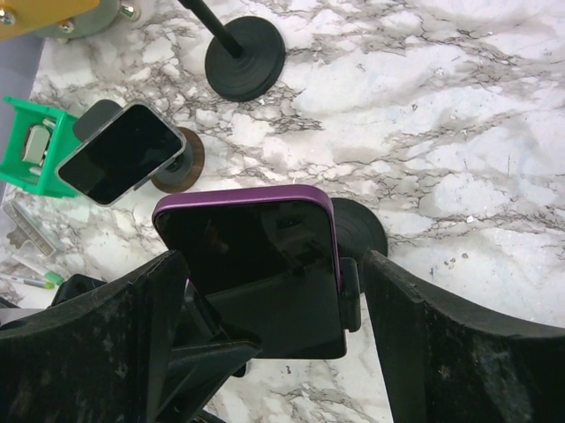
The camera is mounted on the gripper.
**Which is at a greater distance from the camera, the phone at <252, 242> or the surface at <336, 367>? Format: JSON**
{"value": "surface at <336, 367>"}

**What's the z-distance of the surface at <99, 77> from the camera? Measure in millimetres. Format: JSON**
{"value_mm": 553}

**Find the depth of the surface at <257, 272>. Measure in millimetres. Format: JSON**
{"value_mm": 159}

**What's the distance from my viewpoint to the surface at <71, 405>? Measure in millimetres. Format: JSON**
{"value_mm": 72}

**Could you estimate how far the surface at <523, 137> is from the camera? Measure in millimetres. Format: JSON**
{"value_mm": 337}

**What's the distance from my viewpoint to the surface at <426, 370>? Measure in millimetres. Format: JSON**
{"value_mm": 81}

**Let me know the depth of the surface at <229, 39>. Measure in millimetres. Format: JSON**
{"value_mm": 408}

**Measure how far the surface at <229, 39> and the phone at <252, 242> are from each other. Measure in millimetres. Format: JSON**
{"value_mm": 347}

